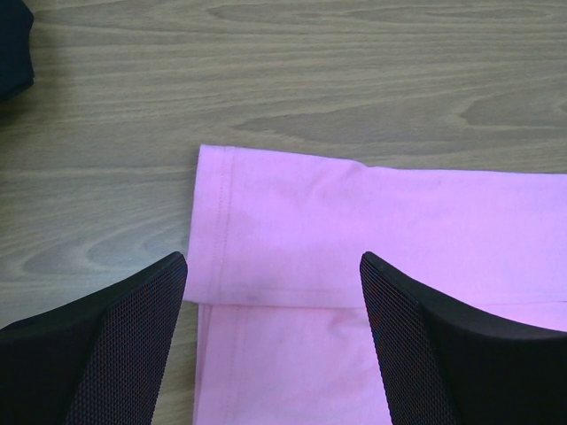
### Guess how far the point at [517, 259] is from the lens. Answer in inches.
10.6 in

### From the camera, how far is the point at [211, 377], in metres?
0.213 m

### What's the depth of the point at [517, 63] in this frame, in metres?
0.312 m

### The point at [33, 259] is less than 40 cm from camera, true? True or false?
True

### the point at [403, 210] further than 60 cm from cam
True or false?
False

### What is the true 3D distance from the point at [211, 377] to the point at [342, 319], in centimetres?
9.2 cm

